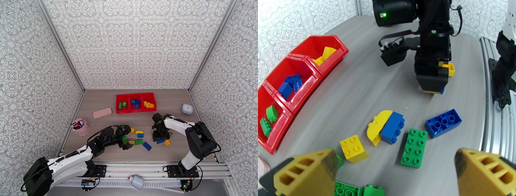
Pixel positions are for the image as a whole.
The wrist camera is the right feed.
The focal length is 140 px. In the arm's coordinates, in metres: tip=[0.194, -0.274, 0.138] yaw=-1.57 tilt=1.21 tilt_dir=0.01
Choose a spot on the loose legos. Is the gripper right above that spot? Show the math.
Loose legos: at (414, 147)
Spot straight below the gripper: (397, 177)
Error right in the image: about 0.028 m
Error up in the image: about 0.047 m
Image right, in the arm's axes = (cos(yaw), sin(yaw)) = (cos(-1.57), sin(-1.57)) = (0.001, -1.000)
Image up, in the arm's axes = (-sin(yaw), cos(yaw)) = (1.000, 0.001)
Move = error right * image right + error up * image up = 0.028 * (0.001, -1.000) + 0.047 * (1.000, 0.001) = (0.047, -0.028) m
Target = tip + move = (0.194, -0.274) + (0.047, -0.028) = (0.241, -0.302) m
Distance to move = sqrt(0.047^2 + (-0.028)^2) = 0.055 m
Lined up (within 0.02 m)? 0.055 >= 0.02, so no
